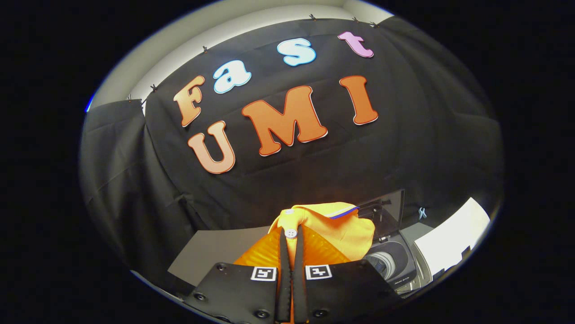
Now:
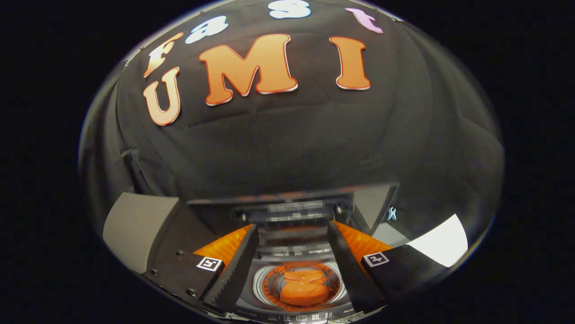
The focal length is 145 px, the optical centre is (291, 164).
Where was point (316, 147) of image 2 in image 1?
[349, 174]
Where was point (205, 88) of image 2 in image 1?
[256, 141]
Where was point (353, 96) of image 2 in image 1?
[368, 129]
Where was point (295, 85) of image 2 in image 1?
[326, 132]
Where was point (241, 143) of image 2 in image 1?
[293, 181]
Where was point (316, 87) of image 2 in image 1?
[340, 129]
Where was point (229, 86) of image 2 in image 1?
[277, 139]
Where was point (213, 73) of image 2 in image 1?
[260, 128]
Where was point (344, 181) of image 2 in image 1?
[376, 195]
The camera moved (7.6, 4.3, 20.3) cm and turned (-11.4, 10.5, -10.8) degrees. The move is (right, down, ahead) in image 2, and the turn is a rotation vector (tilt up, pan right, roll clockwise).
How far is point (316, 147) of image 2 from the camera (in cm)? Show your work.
Same point in image 1: (349, 174)
Lens distortion: small
Corrected for the turn = (349, 174) rotated by (11.4, -10.5, 10.8) degrees = (320, 153)
Shift in y = 153 − 147 = 6 px, too small to triangulate
Depth ≈ 64.7 cm
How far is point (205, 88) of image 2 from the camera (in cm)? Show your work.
Same point in image 1: (256, 141)
Lens distortion: too large to triangulate
Depth ≈ 44.0 cm
